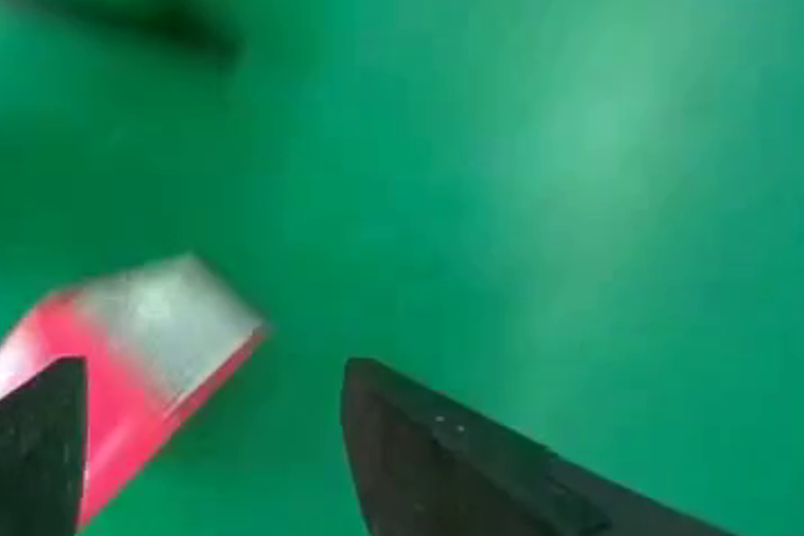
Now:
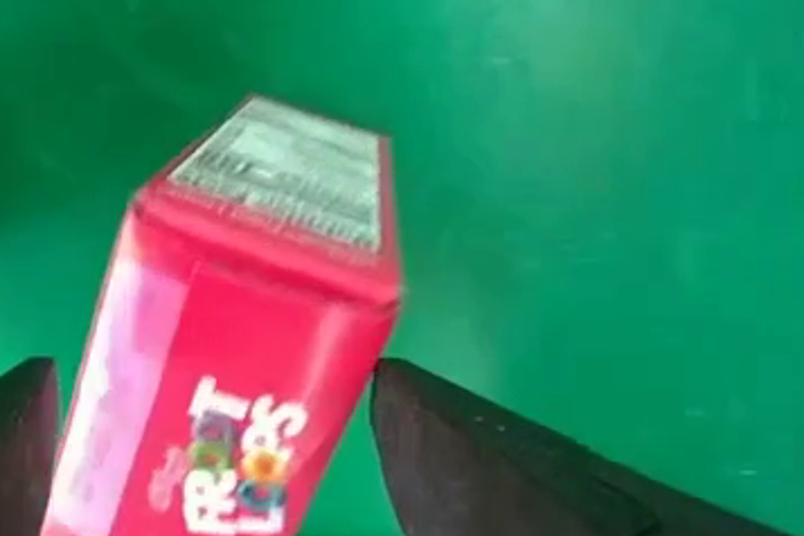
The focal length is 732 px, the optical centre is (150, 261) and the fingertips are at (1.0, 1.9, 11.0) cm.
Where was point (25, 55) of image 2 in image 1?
[20, 151]
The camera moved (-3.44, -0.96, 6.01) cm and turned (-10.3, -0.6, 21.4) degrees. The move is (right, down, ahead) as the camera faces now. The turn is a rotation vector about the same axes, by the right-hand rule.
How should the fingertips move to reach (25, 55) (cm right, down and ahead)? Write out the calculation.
In image 1: (20, 151)
Lens distortion: small
Without the rotation = (20, 151) rotated by (10.3, 0.6, -21.4) degrees = (-34, 72)
Disparity in x = -34 - 25 = -59 px
Pixels from centre = -34 - 150 = -184 px
Depth = (focal length * move right - pixels from centre * move ahead) / disparity = (732 * (-3.44) - (-184) * 6.01) / (-59) = (-2518.08 - (-1105.84)) / (-59) = -1412.24 / (-59) = 23.9 cm
Right of the camera = (x - centre x) * depth / focal length = (25 - 150) * 23.9 / 732 = -4.1 cm
Down from the camera = (y - centre y) * depth / focal length = (55 - 261) * 23.9 / 732 = -6.7 cm
From the fingertips = (right, down, depth) - fingertips = (-4.1, -6.7, 23.9) - (1.0, 1.9, 11.0) = (-5.1, -8.6, 12.9) cm
If I closed now, would that point be between the fingertips? no
